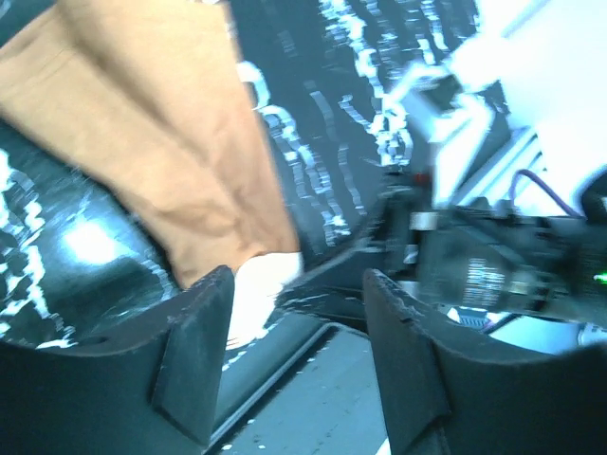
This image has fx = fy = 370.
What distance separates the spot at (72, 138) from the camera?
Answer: 19.0 cm from the camera.
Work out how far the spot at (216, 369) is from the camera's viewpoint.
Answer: The spot at (216, 369) sits about 12.1 cm away.
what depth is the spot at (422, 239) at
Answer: Maybe 19.4 cm.
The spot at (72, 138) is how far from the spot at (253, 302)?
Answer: That's roughly 14.4 cm.
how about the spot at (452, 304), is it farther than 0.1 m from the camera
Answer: Yep
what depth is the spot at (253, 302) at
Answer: Roughly 25.4 cm.
